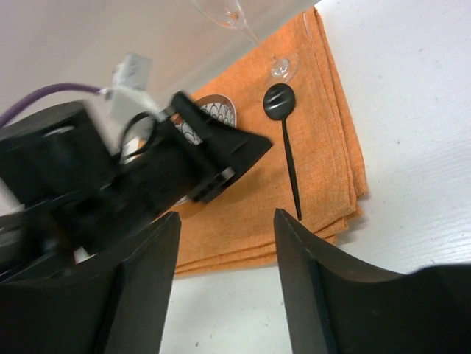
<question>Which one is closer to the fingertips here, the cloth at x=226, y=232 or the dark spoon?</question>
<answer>The cloth</answer>
